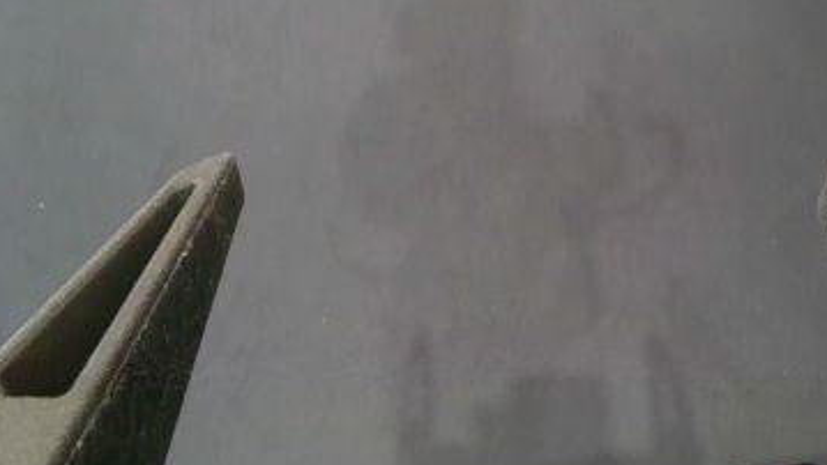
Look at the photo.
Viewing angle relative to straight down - 12°
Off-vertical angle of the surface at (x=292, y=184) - 90°
